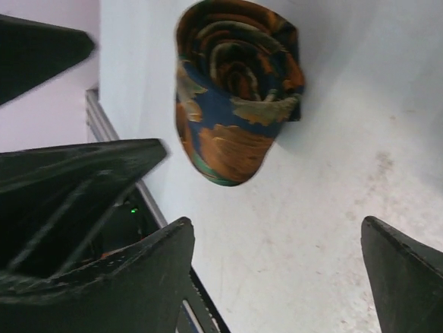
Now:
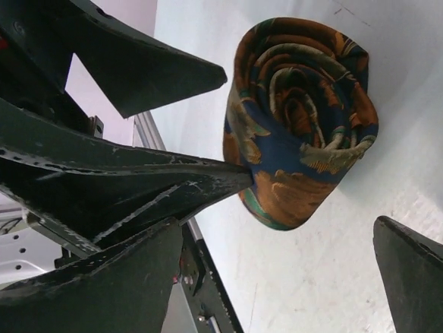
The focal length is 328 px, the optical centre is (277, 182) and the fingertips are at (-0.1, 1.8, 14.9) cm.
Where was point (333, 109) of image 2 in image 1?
[268, 76]
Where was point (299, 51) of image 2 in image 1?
[237, 27]
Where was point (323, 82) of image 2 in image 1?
[259, 54]
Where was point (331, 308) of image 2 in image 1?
[288, 261]
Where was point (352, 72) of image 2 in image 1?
[285, 45]
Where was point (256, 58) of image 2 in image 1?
[197, 31]
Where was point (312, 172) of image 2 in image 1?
[246, 124]
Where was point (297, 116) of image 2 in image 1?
[240, 86]
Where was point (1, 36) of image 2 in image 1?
out of view
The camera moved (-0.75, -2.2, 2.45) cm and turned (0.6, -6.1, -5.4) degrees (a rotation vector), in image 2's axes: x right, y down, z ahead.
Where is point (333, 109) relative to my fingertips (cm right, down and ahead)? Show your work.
Same point in image 1: (268, 76)
Lens distortion: small
Without the rotation = (268, 76) rotated by (-0.6, 6.1, 5.4) degrees = (313, 81)
Shift in y = 81 - 109 = -28 px
Pixels from centre = 81 - 182 = -101 px
Depth = (focal length * move down - pixels from centre * move ahead) / shift = (328 * (-2.2) - (-101) * 2.45) / (-28) = (-721.6 - (-247.45)) / (-28) = -474.15 / (-28) = 16.9 cm
Right of the camera = (x - centre x) * depth / focal length = (333 - 277) * 16.9 / 328 = 2.9 cm
Down from the camera = (y - centre y) * depth / focal length = (109 - 182) * 16.9 / 328 = -3.8 cm
Offset = (right, down, depth) - fingertips = (2.9, -3.8, 16.9) - (-0.1, 1.8, 14.9) = (3.0, -5.6, 2.0) cm
If I closed now, would that point be between the fingertips? no
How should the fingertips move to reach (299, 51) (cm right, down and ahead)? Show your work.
Same point in image 1: (237, 27)
Lens distortion: small
Without the rotation = (237, 27) rotated by (-0.6, 6.1, 5.4) degrees = (287, 31)
Shift in y = 31 - 51 = -20 px
Pixels from centre = 31 - 182 = -151 px
Depth = (focal length * move down - pixels from centre * move ahead) / shift = (328 * (-2.2) - (-151) * 2.45) / (-20) = (-721.6 - (-369.95)) / (-20) = -351.65 / (-20) = 17.6 cm
Right of the camera = (x - centre x) * depth / focal length = (299 - 277) * 17.6 / 328 = 1.2 cm
Down from the camera = (y - centre y) * depth / focal length = (51 - 182) * 17.6 / 328 = -7.0 cm
Offset = (right, down, depth) - fingertips = (1.2, -7.0, 17.6) - (-0.1, 1.8, 14.9) = (1.3, -8.8, 2.7) cm
If I closed now, would that point be between the fingertips? no
